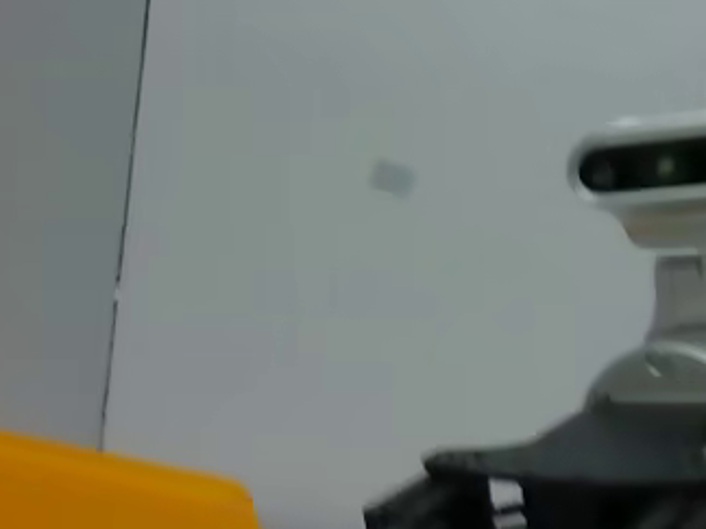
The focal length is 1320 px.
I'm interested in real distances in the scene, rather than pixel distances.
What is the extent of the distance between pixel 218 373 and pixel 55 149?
0.208 metres

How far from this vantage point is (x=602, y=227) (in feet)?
2.945

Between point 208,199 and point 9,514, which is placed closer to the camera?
point 9,514

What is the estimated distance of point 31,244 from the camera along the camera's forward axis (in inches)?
33.39

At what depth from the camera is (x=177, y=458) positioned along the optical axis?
967 mm

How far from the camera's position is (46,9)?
0.834 meters

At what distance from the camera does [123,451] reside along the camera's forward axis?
3.199ft

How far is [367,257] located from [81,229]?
0.657 feet

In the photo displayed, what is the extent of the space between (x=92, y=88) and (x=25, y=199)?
108 millimetres

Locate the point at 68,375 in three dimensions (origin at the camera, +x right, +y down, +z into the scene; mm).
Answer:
(-198, 78, 917)

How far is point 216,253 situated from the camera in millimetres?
957

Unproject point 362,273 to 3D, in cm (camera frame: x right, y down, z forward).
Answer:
(0.7, 0.6, 93.3)

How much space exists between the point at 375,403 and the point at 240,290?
0.411 ft

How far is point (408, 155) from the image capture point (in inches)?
36.37

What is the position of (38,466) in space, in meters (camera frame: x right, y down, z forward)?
(-0.137, 0.088, 0.574)

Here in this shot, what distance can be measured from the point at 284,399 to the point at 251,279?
88mm

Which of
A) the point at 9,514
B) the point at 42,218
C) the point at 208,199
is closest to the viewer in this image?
the point at 9,514

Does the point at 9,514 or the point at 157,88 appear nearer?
the point at 9,514

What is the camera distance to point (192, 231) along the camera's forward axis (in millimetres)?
960

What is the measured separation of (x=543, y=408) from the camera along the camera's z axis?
0.910 m

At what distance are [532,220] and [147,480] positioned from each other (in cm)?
42.5

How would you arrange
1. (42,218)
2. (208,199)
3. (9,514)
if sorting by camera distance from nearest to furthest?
(9,514) < (42,218) < (208,199)

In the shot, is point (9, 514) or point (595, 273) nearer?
point (9, 514)
